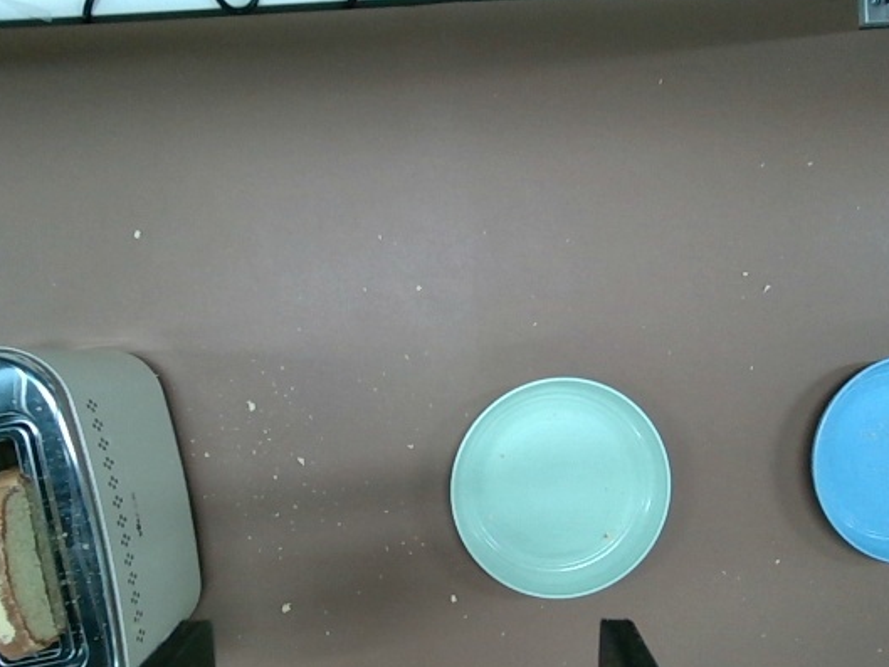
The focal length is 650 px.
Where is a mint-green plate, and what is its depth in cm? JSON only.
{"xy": [558, 493], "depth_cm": 59.5}
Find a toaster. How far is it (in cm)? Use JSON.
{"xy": [73, 417], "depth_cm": 40.2}
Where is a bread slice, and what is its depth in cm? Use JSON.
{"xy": [5, 531], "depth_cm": 35.7}
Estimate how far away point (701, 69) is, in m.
0.59
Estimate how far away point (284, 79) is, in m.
0.56
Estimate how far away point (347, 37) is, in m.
0.57
